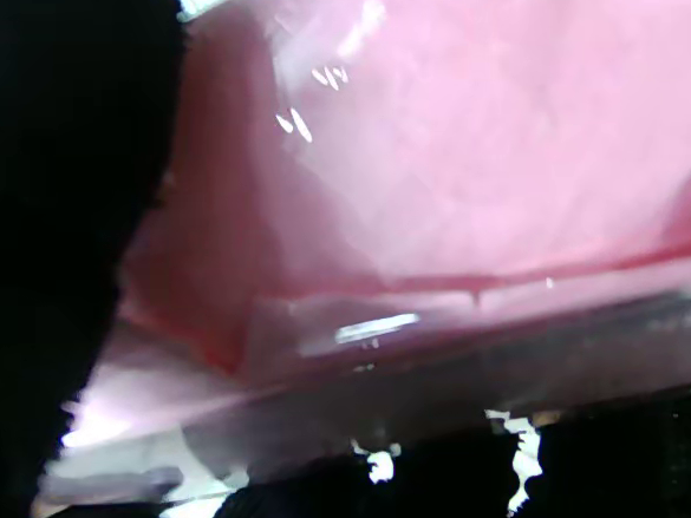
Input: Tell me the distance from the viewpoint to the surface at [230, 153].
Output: 3.3 in
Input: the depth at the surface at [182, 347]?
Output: 3.2 in
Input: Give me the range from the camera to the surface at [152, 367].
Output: 3.3 in
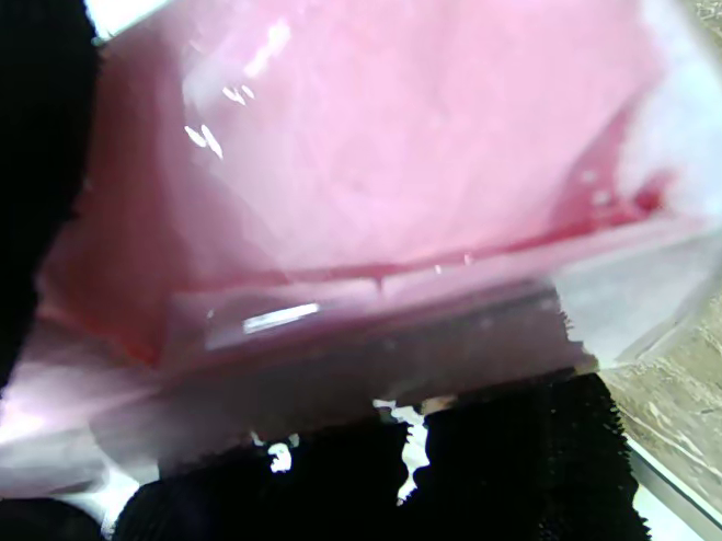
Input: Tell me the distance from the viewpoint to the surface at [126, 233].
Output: 3.1 in
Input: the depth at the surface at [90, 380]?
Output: 3.0 in
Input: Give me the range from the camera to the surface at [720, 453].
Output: 16.1 in
